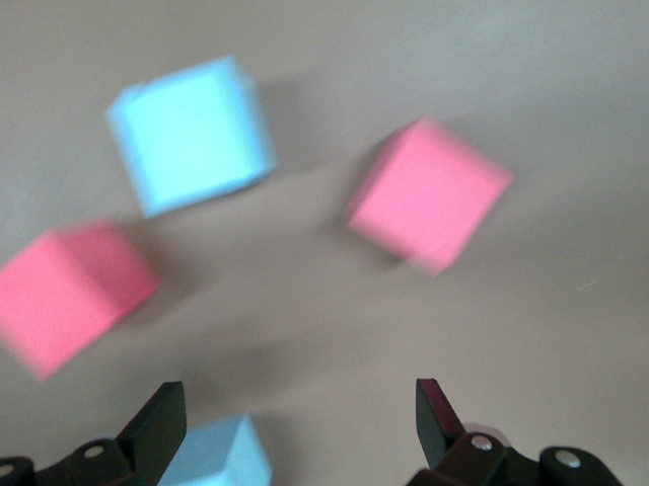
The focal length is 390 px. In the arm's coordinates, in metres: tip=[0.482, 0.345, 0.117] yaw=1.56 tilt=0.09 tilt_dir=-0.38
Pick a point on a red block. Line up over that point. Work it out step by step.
Red block: pixel (79, 277)
Where the gripper would land: (315, 294)
Gap right in the picture ≈ -0.129 m
Gap up in the picture ≈ 0.031 m
Picture right, in the arm's axes = (cos(yaw), sin(yaw)) = (cos(1.56), sin(1.56)) = (0.011, 1.000)
Picture up, in the arm's axes = (-sin(yaw), cos(yaw)) = (-1.000, 0.011)
Move = gap right × picture right + gap up × picture up = -0.129 × (0.011, 1.000) + 0.031 × (-1.000, 0.011) = (-0.032, -0.129) m
Target = tip + move = (0.482, 0.345) + (-0.032, -0.129) = (0.450, 0.216) m
Distance to move = √((-0.032)² + (-0.129)²) = 0.133 m
Lined up already (within 0.02 m)? 0.133 ≥ 0.02, so no
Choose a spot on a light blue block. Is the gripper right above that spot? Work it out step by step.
Light blue block: pixel (190, 132)
Where the gripper would land: (315, 294)
Gap right in the picture ≈ -0.060 m
Gap up in the picture ≈ 0.109 m
Picture right, in the arm's axes = (cos(yaw), sin(yaw)) = (cos(1.56), sin(1.56)) = (0.011, 1.000)
Picture up, in the arm's axes = (-sin(yaw), cos(yaw)) = (-1.000, 0.011)
Move = gap right × picture right + gap up × picture up = -0.060 × (0.011, 1.000) + 0.109 × (-1.000, 0.011) = (-0.110, -0.059) m
Target = tip + move = (0.482, 0.345) + (-0.110, -0.059) = (0.372, 0.286) m
Distance to move = √((-0.110)² + (-0.059)²) = 0.125 m
Lined up (within 0.02 m)? 0.125 ≥ 0.02, so no
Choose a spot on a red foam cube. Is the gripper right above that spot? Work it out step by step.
Red foam cube: pixel (429, 191)
Where the gripper would land: (315, 294)
Gap right in the picture ≈ 0.066 m
Gap up in the picture ≈ 0.077 m
Picture right, in the arm's axes = (cos(yaw), sin(yaw)) = (cos(1.56), sin(1.56)) = (0.011, 1.000)
Picture up, in the arm's axes = (-sin(yaw), cos(yaw)) = (-1.000, 0.011)
Move = gap right × picture right + gap up × picture up = 0.066 × (0.011, 1.000) + 0.077 × (-1.000, 0.011) = (-0.076, 0.067) m
Target = tip + move = (0.482, 0.345) + (-0.076, 0.067) = (0.406, 0.412) m
Distance to move = √((-0.076)² + 0.067²) = 0.101 m
Lined up (within 0.02 m)? 0.101 ≥ 0.02, so no
